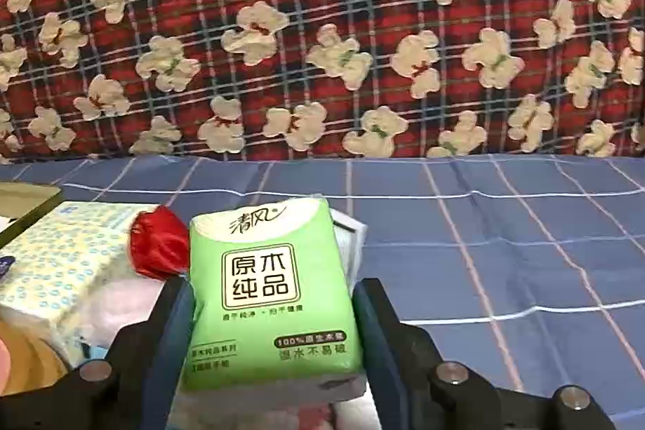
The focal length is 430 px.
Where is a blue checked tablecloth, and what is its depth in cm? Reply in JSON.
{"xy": [582, 291], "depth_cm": 23.8}
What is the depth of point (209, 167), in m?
0.502
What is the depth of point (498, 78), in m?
0.452
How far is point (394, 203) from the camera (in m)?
0.398
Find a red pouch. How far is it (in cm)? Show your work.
Pixel: (157, 242)
Edges: (159, 205), (159, 279)
Span in the image = 279 - 205 = 74 px
Real span ≈ 3.5 cm
Distance = focal length · real span / span in the image = 430 · 3.5 / 74 = 20.3 cm
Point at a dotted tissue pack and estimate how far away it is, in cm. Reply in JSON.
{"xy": [55, 270], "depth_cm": 21.9}
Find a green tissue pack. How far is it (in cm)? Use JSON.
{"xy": [276, 291], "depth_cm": 11.7}
